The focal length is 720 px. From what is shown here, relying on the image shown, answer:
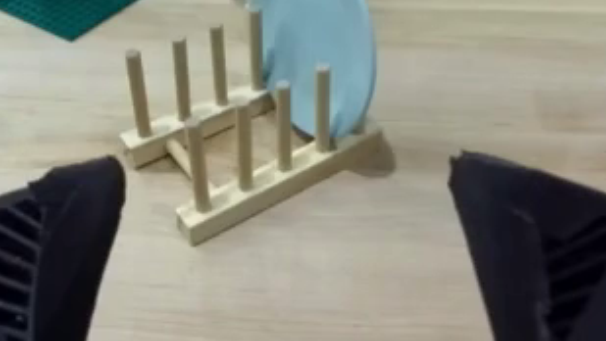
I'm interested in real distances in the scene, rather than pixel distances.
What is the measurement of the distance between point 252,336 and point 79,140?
0.17 meters

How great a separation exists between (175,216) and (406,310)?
0.13 metres

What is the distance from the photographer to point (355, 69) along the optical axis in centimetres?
35.7

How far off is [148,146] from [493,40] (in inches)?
10.01

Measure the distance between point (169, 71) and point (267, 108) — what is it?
0.08 metres

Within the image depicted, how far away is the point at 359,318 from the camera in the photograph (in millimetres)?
339

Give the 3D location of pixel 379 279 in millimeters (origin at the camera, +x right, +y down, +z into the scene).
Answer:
(37, 52, 354)

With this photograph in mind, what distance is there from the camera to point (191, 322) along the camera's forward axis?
13.21 inches

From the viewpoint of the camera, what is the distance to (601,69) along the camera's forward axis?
0.48 meters

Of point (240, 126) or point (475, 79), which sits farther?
point (475, 79)

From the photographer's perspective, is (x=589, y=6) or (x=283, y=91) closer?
(x=283, y=91)

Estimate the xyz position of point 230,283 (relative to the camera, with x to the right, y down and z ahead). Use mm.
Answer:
(-35, 54, 351)

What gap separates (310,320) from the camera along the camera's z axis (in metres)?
0.34

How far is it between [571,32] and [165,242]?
32.6 centimetres

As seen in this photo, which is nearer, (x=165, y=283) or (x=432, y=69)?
(x=165, y=283)

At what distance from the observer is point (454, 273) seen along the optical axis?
0.36 meters

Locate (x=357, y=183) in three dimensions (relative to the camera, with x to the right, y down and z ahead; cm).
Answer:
(3.0, 0.7, 40.0)

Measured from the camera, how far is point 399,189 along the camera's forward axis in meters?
0.40

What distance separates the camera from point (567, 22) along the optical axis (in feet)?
1.70

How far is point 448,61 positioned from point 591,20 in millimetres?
123

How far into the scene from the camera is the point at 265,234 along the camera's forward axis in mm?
374

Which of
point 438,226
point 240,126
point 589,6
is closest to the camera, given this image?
point 240,126

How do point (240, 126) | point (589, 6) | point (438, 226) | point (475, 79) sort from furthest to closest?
1. point (589, 6)
2. point (475, 79)
3. point (438, 226)
4. point (240, 126)
